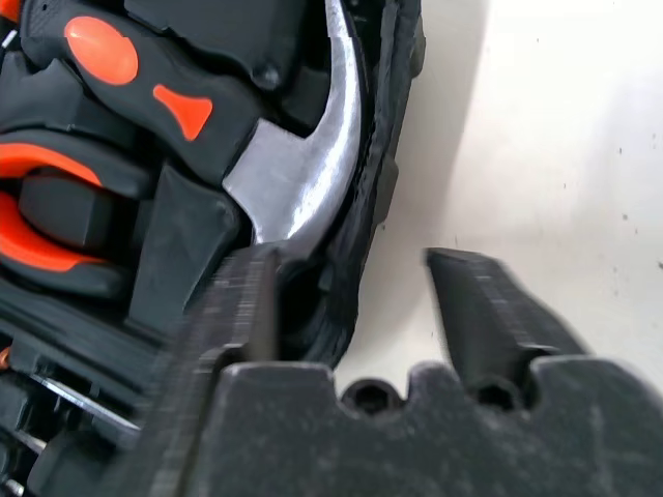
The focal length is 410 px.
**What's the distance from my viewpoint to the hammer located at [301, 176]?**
About 11.1 cm

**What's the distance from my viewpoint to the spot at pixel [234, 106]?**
About 11.8 cm

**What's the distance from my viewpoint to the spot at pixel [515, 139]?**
About 11.5 cm

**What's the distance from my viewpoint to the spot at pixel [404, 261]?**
About 12.2 cm

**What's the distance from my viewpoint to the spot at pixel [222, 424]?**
About 4.7 cm

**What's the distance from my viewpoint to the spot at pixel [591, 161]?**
About 10.9 cm

